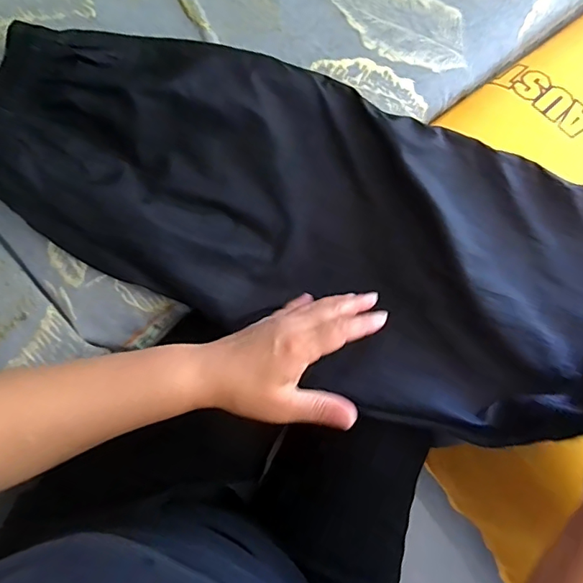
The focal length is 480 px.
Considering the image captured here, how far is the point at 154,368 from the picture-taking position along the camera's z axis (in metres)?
0.367

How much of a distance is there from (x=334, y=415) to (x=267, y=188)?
22.3 cm

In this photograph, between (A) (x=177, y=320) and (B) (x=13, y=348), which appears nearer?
(B) (x=13, y=348)

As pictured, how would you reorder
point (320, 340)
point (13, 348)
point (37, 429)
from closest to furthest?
1. point (37, 429)
2. point (320, 340)
3. point (13, 348)

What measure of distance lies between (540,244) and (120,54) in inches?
17.50

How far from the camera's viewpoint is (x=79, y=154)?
0.434 m

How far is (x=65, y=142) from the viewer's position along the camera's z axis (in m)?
0.433

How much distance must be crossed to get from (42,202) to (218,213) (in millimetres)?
148

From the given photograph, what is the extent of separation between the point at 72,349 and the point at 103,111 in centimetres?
21.0

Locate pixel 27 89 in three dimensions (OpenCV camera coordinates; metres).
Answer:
(-0.225, -0.175, 0.430)

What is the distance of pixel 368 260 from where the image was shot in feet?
1.572

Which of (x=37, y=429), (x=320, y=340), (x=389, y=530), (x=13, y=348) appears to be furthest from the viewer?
(x=389, y=530)

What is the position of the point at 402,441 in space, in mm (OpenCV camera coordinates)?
(118, 157, 508)

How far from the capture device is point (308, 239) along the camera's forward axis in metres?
0.475

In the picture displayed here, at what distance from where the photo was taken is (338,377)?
0.469m

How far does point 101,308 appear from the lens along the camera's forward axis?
0.451 metres

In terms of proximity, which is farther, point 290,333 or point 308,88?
point 308,88

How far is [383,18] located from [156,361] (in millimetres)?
437

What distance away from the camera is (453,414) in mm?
447

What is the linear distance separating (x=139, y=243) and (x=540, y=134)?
44.1 cm

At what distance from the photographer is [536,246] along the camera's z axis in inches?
18.48

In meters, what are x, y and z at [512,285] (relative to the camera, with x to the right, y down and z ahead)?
(0.218, -0.006, 0.455)

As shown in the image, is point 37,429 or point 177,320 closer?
point 37,429
